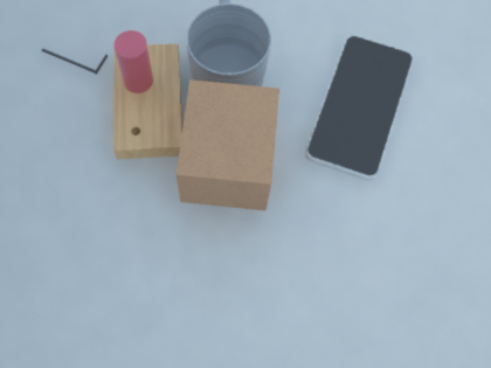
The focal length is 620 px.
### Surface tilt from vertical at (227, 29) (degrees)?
3

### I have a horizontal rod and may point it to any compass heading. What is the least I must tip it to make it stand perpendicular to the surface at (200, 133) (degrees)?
90

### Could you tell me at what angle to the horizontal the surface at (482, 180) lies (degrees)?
0

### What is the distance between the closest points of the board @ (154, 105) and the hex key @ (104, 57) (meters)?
0.008

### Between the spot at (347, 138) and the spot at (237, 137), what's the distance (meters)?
0.121

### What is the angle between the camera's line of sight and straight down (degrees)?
23

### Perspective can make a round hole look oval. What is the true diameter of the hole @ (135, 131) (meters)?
0.009

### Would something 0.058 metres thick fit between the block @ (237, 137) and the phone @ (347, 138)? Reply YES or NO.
NO.

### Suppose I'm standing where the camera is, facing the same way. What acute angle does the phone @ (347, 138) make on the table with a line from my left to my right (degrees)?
70

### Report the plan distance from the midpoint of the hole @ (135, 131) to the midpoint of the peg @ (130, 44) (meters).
0.054

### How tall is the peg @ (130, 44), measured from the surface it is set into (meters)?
0.058

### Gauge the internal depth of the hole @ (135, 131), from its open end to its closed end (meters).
0.014

